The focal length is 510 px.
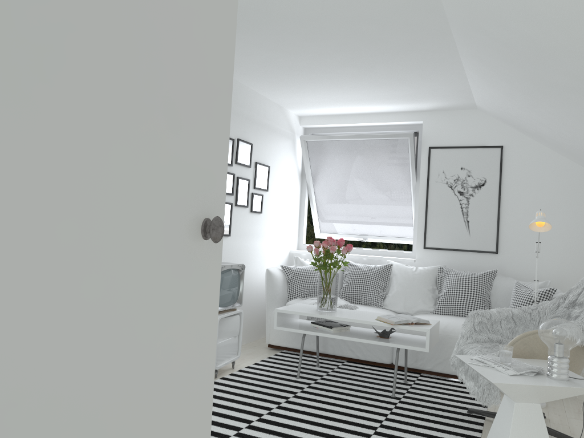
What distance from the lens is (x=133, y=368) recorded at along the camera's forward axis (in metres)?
0.66

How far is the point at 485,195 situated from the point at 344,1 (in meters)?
2.86

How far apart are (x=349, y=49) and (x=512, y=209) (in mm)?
2429

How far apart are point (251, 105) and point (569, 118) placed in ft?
8.95

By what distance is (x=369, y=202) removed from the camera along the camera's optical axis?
5.87 m

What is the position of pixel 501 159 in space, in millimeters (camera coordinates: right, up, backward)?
(2074, 584, -5005)

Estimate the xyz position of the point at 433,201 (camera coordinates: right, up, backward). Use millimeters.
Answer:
(1476, 181, -5267)

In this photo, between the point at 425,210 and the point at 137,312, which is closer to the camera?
the point at 137,312

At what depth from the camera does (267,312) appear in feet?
15.9

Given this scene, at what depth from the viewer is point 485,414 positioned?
327 centimetres

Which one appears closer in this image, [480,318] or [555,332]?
[555,332]

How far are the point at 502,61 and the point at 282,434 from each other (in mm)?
2641

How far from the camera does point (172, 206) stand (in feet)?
2.31

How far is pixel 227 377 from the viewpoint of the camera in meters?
3.82

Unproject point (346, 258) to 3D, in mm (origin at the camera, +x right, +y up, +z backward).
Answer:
(607, -442, -5641)

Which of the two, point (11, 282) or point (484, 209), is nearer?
point (11, 282)

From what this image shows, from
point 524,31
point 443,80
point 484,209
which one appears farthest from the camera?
point 484,209

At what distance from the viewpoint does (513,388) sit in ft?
7.49

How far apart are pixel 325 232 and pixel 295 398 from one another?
3.09 metres

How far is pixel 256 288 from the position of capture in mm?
5159

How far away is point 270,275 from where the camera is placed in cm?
487

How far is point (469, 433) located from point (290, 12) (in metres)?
2.76

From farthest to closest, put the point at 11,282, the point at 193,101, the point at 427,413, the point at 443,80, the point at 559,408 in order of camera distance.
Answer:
the point at 443,80 > the point at 559,408 > the point at 427,413 > the point at 193,101 > the point at 11,282
